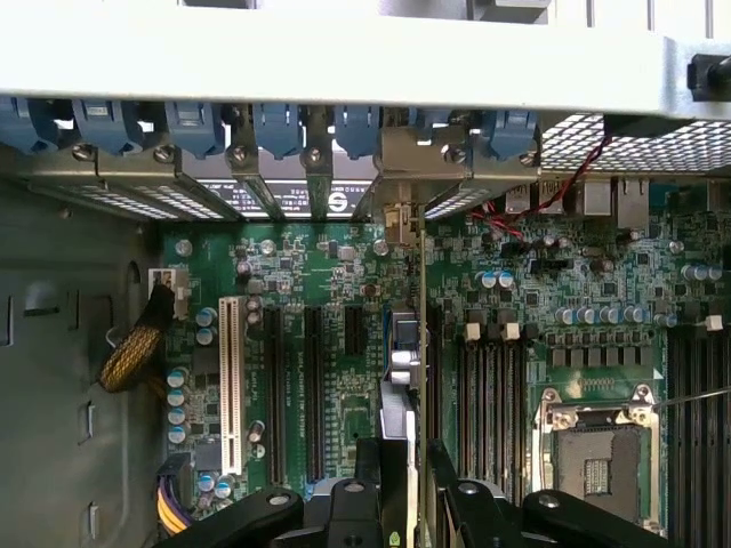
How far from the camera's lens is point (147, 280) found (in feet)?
0.736

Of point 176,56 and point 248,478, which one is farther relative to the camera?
point 248,478

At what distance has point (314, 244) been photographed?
23.5 cm

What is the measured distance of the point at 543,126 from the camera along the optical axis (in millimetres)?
126

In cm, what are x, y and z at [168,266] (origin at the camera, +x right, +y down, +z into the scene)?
(-9.9, -0.6, 22.6)

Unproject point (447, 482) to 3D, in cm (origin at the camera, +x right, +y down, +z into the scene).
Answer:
(1.9, 4.6, 10.1)

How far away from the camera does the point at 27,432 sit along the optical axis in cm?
13.2

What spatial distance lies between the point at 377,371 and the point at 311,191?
0.118 metres

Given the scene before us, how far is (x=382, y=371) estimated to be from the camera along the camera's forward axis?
0.234m

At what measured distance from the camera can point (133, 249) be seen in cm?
20.8

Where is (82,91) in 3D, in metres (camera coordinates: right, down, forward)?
(-0.049, -0.033, 0.077)

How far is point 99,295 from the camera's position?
0.582ft

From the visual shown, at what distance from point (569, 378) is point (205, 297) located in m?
0.201

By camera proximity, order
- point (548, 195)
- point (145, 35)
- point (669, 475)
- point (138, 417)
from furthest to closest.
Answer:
point (669, 475)
point (548, 195)
point (138, 417)
point (145, 35)

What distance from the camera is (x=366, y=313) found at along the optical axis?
9.31 inches

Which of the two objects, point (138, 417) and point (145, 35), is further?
point (138, 417)

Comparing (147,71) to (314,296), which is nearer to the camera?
(147,71)

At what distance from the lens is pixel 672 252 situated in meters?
0.255

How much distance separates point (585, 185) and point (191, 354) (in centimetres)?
21.3

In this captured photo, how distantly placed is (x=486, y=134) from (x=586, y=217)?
130mm

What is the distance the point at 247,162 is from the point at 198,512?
188mm

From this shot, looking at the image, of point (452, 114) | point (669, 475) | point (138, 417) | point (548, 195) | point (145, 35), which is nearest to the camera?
point (145, 35)

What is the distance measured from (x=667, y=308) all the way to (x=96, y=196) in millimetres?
286
